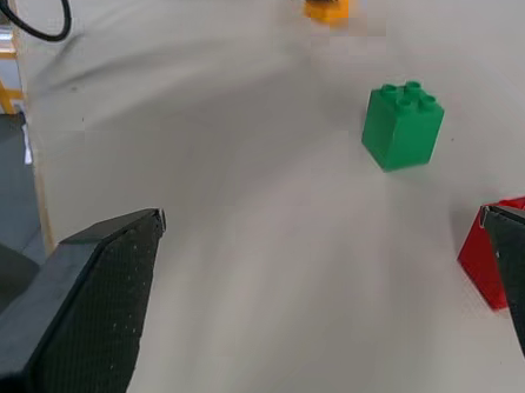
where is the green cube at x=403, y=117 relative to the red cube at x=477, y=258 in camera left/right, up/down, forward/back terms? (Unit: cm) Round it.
Left by 3 cm, up by 7 cm and forward by 4 cm.
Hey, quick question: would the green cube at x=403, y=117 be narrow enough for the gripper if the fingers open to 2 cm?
Nope.
